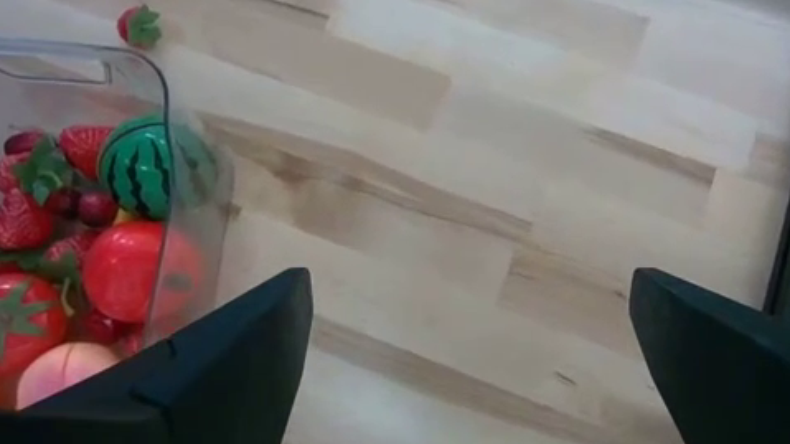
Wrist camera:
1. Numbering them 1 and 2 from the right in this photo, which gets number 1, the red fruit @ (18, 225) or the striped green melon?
the striped green melon
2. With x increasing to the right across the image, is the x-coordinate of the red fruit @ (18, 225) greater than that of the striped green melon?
no
